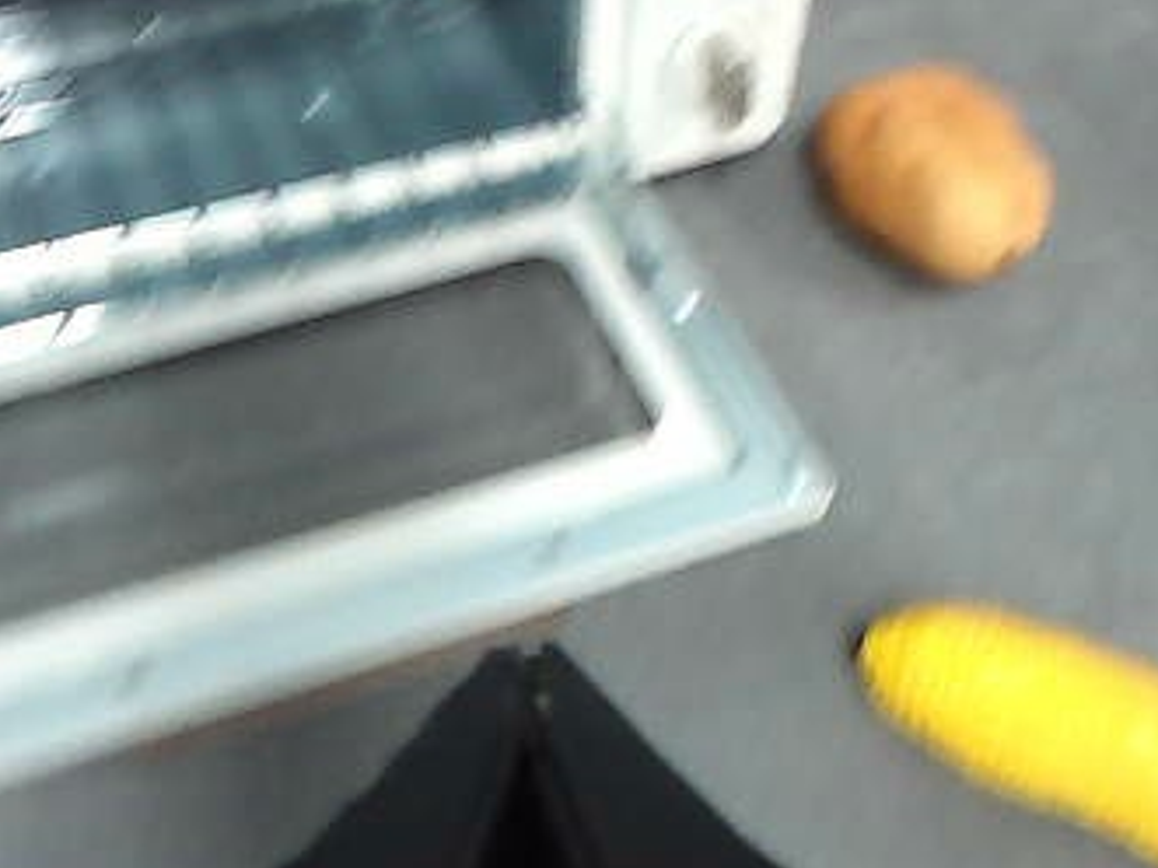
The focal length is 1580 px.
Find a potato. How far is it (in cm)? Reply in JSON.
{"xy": [935, 173], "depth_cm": 52.8}
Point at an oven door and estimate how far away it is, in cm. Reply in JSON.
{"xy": [292, 453], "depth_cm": 52.3}
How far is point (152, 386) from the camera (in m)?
0.538
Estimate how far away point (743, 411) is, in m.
0.479
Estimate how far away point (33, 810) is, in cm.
45.3
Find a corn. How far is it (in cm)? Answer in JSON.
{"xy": [1110, 747], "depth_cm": 43.1}
